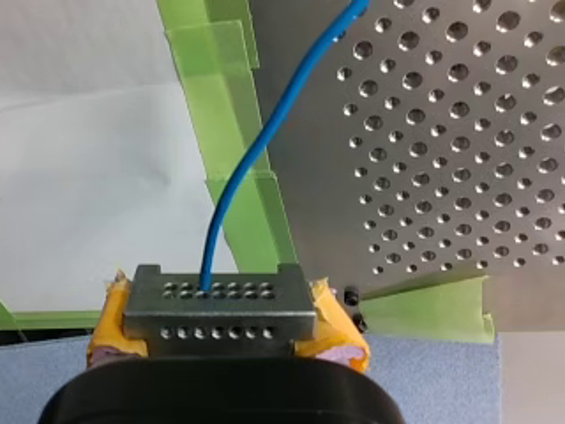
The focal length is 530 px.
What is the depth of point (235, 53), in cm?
26.8
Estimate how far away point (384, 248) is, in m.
0.335
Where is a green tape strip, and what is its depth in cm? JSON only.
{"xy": [433, 313], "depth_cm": 35.8}
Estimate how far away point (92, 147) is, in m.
0.336
